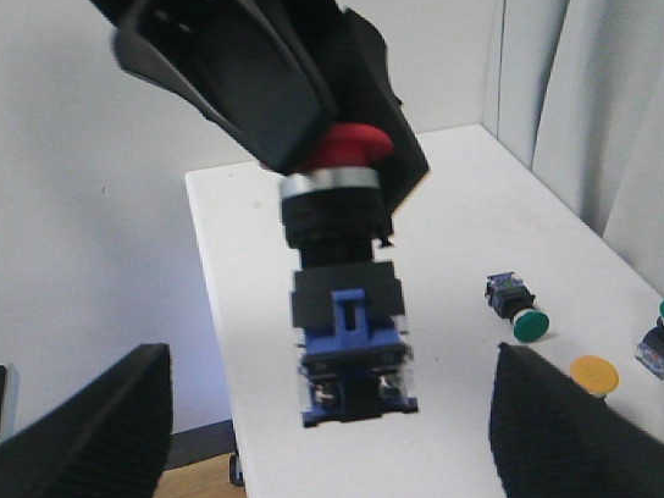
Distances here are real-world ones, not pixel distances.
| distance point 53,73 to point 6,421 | 42cm. |
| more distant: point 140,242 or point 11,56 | Point 140,242. |
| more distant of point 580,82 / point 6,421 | Point 580,82. |
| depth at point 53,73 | 74cm. |
